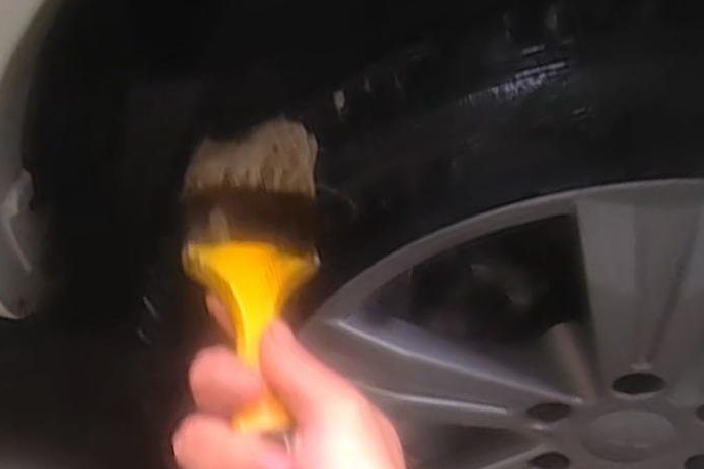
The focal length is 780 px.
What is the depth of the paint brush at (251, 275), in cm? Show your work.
Edges: (255, 127), (259, 433)
Real span across the line of sight ≈ 14.0 cm
Span in pixels = √((259 - 255)² + (433 - 127)²) = 306 px
Depth = focal length · real span / span in pixels = 780 · 14.0 / 306 = 35.7 cm
